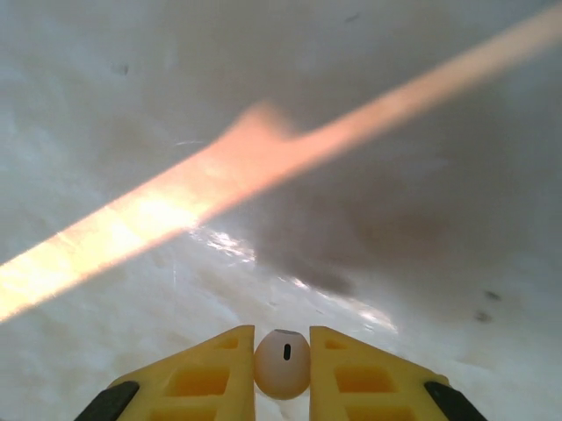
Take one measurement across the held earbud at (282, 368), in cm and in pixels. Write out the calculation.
Actual span ≈ 1.6 cm
Opposite edges: (282, 330), (282, 399)
Span in pixels = 399 − 330 = 69 px
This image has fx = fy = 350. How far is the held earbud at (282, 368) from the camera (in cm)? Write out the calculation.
Depth = focal length × actual span / span in pixels = 350 × 1.6 / 69 = 8.1 cm
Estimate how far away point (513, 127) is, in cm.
9.8
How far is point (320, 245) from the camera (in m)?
0.116
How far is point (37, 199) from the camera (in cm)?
12.7
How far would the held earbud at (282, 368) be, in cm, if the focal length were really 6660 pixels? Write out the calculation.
Depth = focal length × actual span / span in pixels = 6660 × 1.6 / 69 = 154.4 cm
